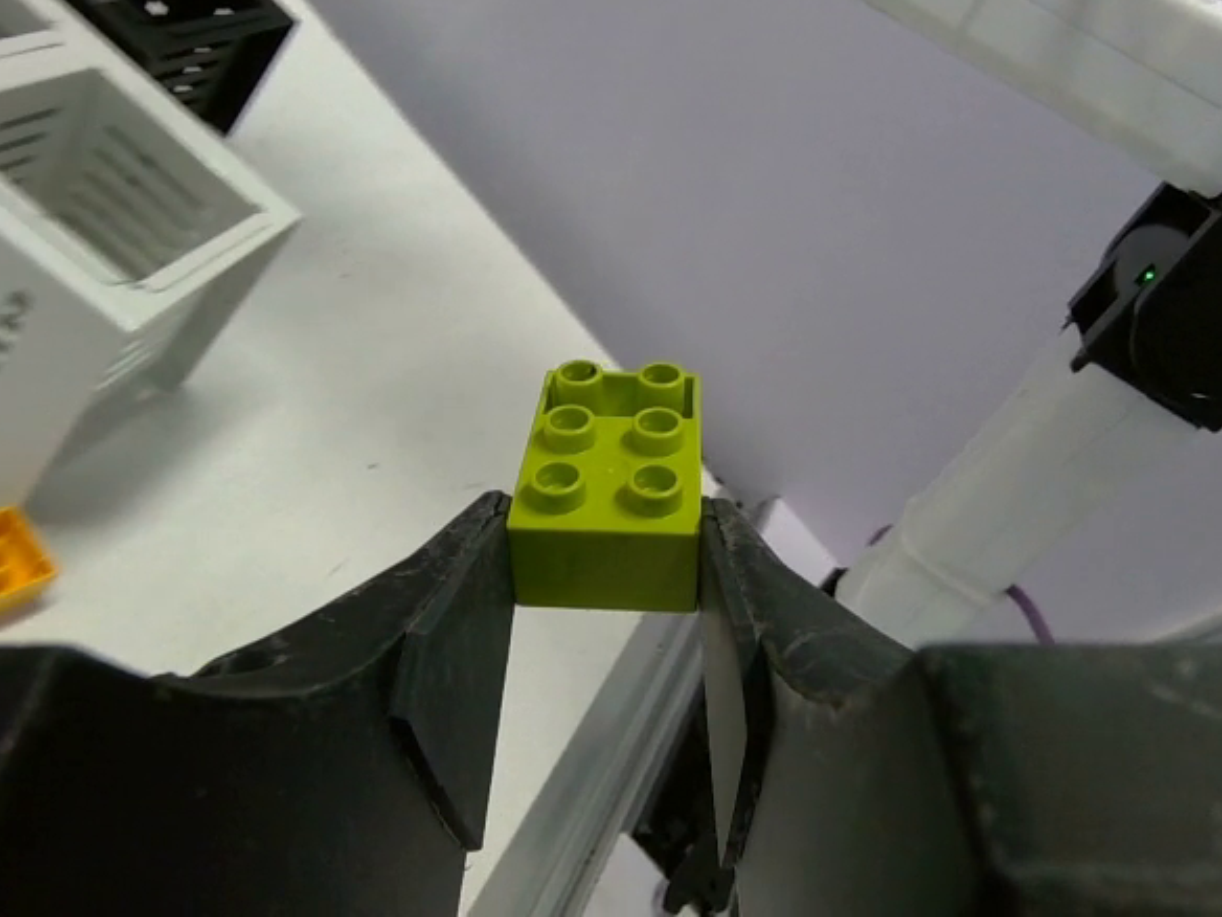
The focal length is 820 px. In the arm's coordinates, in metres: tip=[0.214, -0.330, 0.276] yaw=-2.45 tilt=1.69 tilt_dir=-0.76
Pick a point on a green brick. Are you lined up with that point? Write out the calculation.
Green brick: at (603, 518)
Where the gripper would land if lowered straight down: (607, 514)
Offset right in the image ≈ -0.008 m
Offset up in the image ≈ -0.011 m
Image right, in the arm's axes = (cos(yaw), sin(yaw)) = (cos(-2.45), sin(-2.45)) = (-0.770, -0.638)
Image up, in the arm's axes = (-sin(yaw), cos(yaw)) = (0.638, -0.770)
Move = offset right × image right + offset up × image up = -0.008 × (-0.770, -0.638) + (-0.011) × (0.638, -0.770) = (-0.001, 0.014) m
Goal = tip + move = (0.214, -0.330) + (-0.001, 0.014) = (0.213, -0.316) m
Distance to move = √((-0.001)² + 0.014²) = 0.014 m
Lined up (within 0.02 m)? 0.014 < 0.02, so yes
